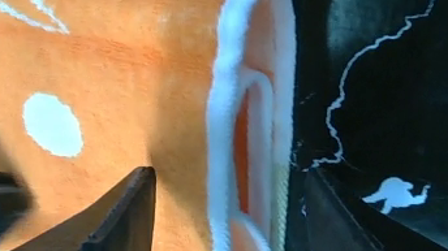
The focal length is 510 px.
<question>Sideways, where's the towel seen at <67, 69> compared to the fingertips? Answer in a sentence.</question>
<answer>The TCP must translate sideways to align with the towel seen at <67, 69>, by 2.0 in to the left.</answer>
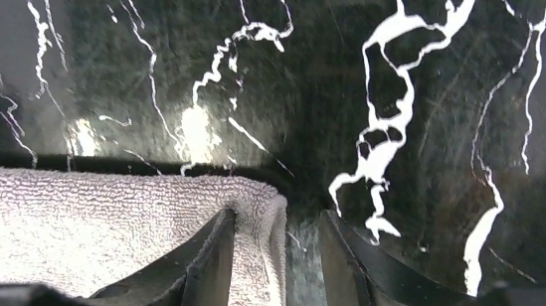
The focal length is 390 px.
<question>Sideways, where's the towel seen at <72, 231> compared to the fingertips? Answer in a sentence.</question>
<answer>The TCP must translate sideways to align with the towel seen at <72, 231>, by 3.4 in to the left.</answer>
